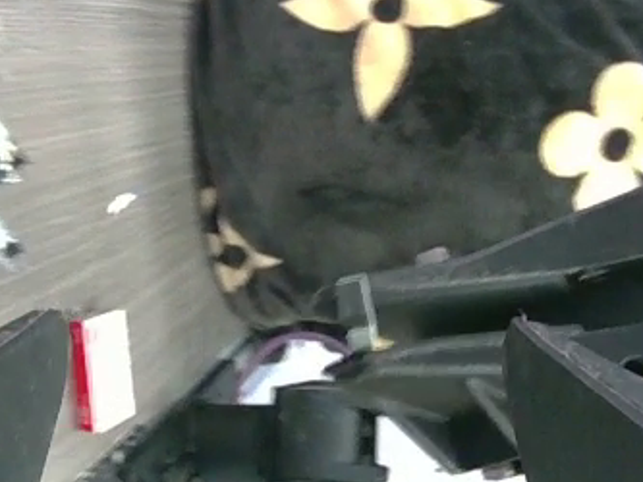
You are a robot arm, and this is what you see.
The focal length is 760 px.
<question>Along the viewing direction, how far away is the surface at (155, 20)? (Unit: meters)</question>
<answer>0.581</answer>
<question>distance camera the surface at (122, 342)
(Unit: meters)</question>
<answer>0.475</answer>
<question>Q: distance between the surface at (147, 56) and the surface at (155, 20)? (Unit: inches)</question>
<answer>1.4</answer>
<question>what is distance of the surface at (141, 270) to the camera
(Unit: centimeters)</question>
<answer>53.8</answer>
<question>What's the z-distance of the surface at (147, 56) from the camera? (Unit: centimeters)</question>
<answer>56.7</answer>
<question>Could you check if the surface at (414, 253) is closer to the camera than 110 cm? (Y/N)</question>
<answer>Y.</answer>
